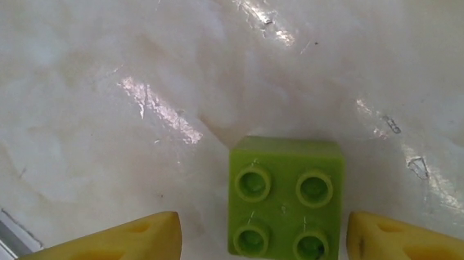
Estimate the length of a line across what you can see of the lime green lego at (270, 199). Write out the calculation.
True size ≈ 3.1 cm
Opposite edges: (228, 196), (341, 204)
Size in the image = sqrt((341 - 228)^2 + (204 - 196)^2) = 113 px
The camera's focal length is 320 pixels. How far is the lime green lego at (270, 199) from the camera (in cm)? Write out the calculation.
Distance from the camera = focal length * true size / size in the image = 320 * 3.1 / 113 = 8.8 cm
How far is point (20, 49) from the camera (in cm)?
11.5
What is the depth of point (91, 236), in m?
0.074
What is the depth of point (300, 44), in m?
0.101
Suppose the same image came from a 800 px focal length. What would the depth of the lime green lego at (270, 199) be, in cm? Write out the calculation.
Distance from the camera = focal length * true size / size in the image = 800 * 3.1 / 113 = 21.9 cm
